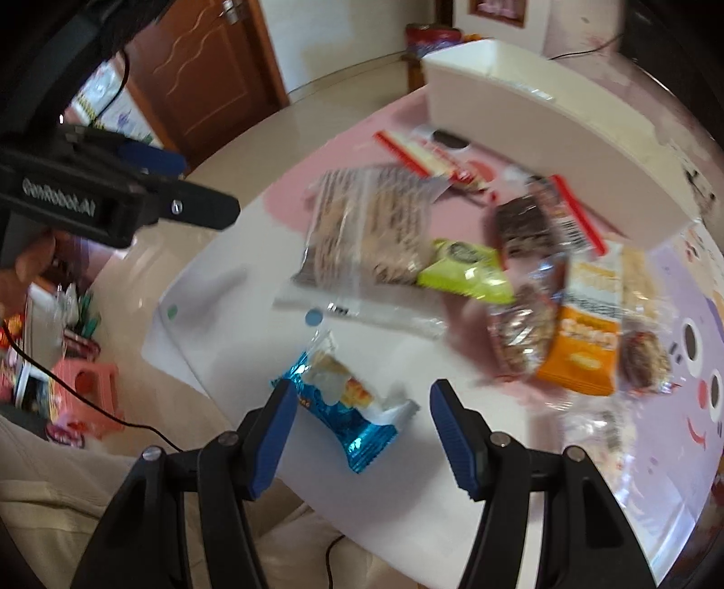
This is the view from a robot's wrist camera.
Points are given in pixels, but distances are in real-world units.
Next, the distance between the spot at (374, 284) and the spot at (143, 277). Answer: Estimated: 151.5 centimetres.
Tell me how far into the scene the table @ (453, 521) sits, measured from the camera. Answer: Estimated at 12.2 centimetres.
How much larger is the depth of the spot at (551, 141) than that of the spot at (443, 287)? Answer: 3.5 centimetres, approximately.
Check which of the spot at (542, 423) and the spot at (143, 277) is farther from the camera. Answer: It's the spot at (143, 277).
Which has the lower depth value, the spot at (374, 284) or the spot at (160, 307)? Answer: The spot at (374, 284) is closer to the camera.
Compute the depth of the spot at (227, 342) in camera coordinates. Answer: Close to 18.1 centimetres.
